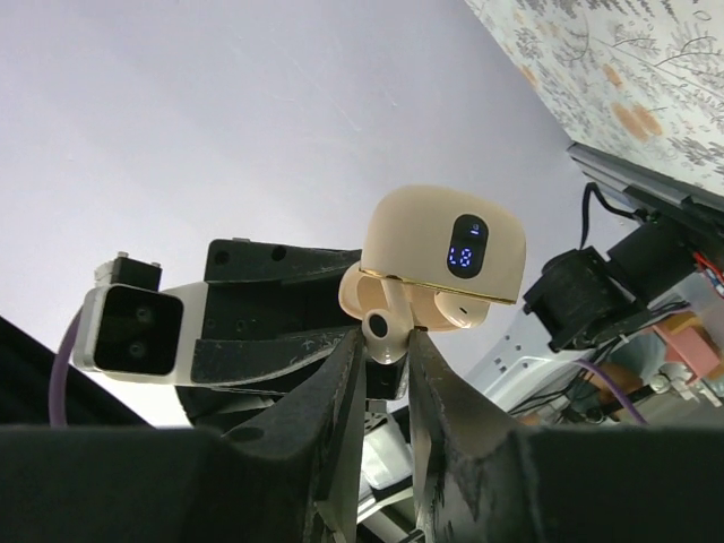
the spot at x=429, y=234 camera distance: 13.7 centimetres
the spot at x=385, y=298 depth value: 14.9 centimetres
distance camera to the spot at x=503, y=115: 70.7 centimetres
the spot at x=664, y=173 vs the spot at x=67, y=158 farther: The spot at x=67, y=158
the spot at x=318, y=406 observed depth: 8.5 centimetres
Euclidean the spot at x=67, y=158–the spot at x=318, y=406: 87.0 centimetres
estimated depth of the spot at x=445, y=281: 14.0 centimetres
